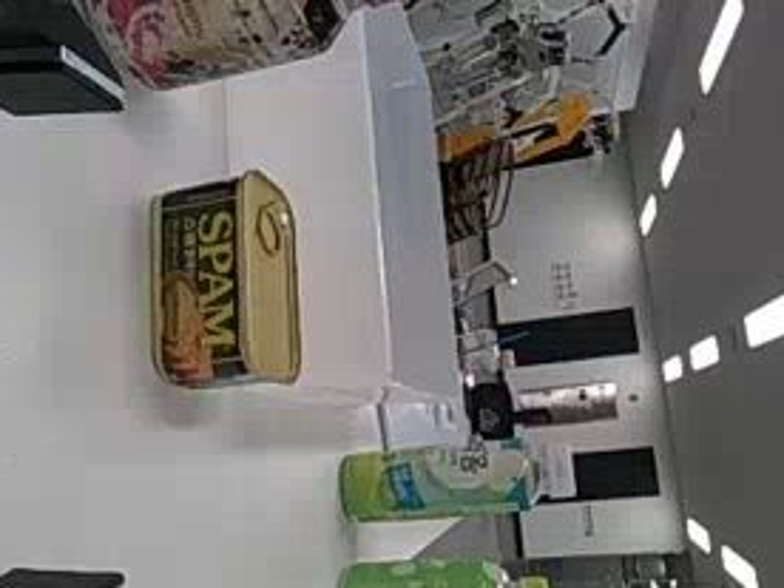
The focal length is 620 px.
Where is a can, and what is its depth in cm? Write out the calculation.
Pixel: (225, 245)
Edge pixels: (218, 181), (229, 386)
Span in the image = sqrt((229 - 218)^2 + (386 - 181)^2) = 205 px
True span ≈ 9.4 cm
Depth = focal length * true span / span in the image = 620 * 9.4 / 205 = 28.4 cm
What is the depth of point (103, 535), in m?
0.233
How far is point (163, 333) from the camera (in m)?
0.277
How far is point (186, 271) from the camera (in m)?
0.279
